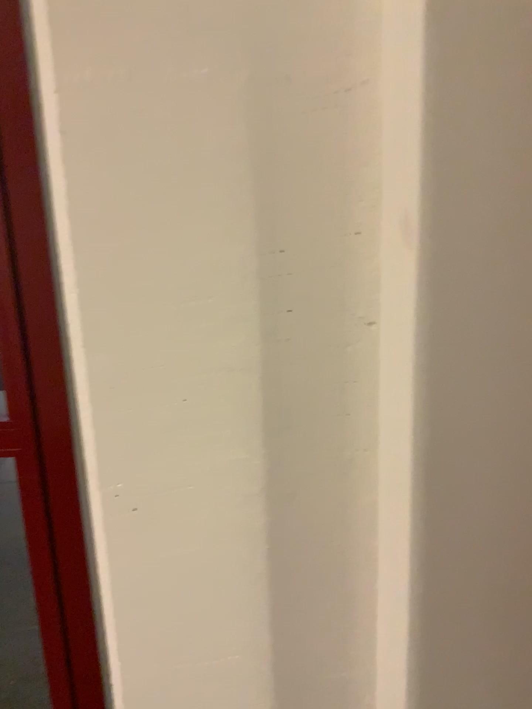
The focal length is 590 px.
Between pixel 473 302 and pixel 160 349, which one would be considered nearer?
pixel 473 302

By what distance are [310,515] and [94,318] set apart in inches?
16.1

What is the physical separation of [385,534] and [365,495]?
62 millimetres

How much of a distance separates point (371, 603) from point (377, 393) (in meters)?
0.35

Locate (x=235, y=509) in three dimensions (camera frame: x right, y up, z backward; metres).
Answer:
(-0.04, -0.23, -0.82)

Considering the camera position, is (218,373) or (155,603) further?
(155,603)

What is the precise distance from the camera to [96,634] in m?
1.34

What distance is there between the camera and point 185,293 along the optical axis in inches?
29.2

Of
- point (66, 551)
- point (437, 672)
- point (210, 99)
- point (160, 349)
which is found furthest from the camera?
point (66, 551)

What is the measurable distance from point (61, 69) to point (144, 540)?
0.60 metres

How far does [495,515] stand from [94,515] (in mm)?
543

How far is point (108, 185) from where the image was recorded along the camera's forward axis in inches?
27.5

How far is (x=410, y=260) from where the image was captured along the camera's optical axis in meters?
0.72

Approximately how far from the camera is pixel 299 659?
35.4 inches

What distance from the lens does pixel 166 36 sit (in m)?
0.67

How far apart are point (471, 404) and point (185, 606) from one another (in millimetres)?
491

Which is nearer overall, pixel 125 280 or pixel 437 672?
pixel 125 280

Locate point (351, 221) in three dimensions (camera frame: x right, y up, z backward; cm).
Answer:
(11, 16, -76)

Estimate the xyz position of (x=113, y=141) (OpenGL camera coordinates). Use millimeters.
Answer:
(-177, 241, -688)

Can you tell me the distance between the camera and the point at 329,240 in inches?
29.8

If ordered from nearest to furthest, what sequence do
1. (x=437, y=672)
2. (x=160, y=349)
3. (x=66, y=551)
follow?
(x=160, y=349), (x=437, y=672), (x=66, y=551)

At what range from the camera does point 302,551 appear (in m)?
0.86

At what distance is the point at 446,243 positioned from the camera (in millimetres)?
683
